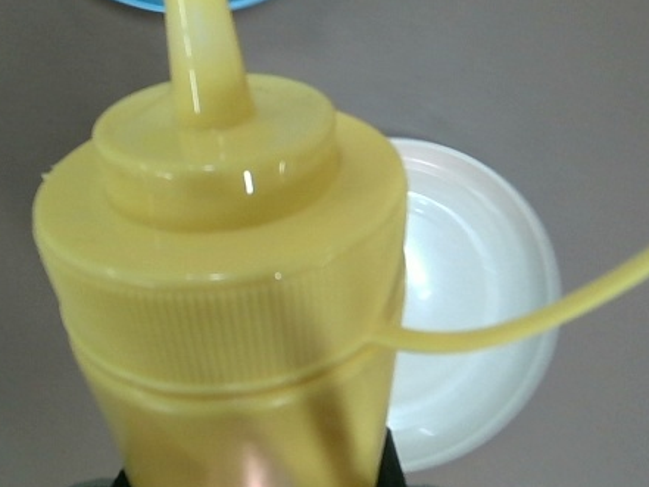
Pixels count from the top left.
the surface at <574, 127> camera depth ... 348 millimetres
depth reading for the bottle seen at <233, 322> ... 72 millimetres
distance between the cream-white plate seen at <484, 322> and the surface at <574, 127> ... 131 millimetres
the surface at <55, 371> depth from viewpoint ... 344 millimetres
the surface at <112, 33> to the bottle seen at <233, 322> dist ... 294 millimetres
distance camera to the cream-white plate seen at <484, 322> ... 355 millimetres
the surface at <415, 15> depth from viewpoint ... 328 millimetres
